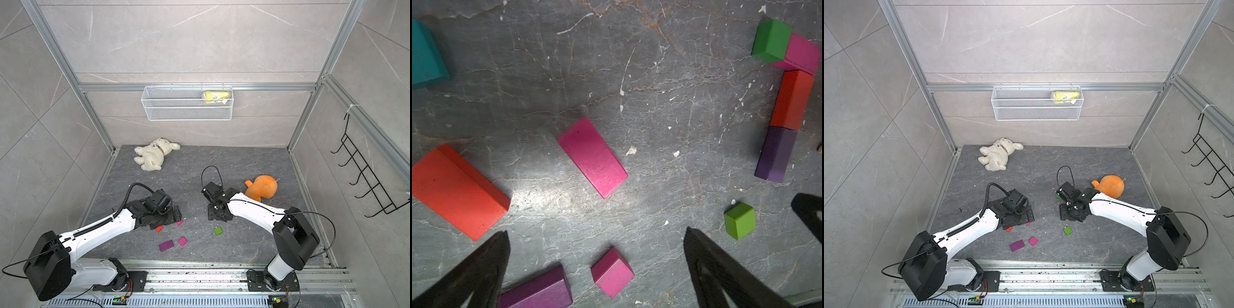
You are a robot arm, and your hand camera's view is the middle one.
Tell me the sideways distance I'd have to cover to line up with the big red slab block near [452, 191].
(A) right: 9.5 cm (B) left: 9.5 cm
(B)
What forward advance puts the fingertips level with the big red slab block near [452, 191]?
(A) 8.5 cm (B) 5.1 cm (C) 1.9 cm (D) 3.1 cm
(D)
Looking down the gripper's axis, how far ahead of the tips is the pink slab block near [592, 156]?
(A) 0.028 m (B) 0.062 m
(B)
